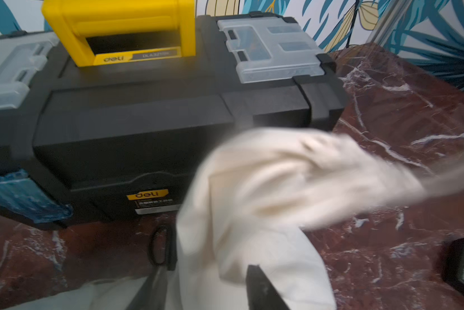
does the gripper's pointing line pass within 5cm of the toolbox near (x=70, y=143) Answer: no
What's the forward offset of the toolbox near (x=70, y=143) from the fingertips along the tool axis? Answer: approximately 3.3in
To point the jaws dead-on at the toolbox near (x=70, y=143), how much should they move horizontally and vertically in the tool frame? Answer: 4.4in to the left; 1.3in up
